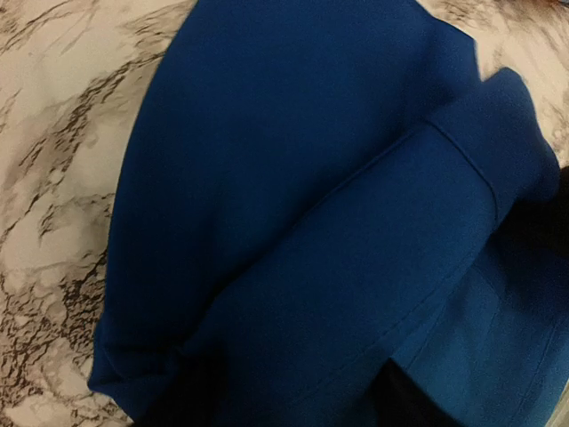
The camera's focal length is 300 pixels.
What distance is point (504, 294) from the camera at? 12.1 centimetres
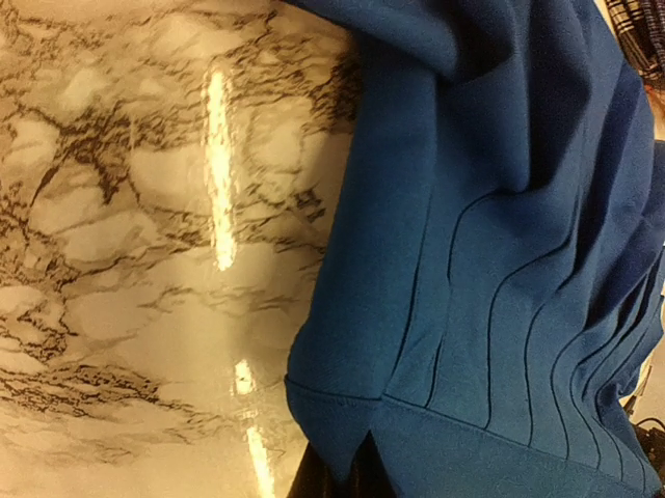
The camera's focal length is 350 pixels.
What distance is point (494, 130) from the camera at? 12.8 centimetres
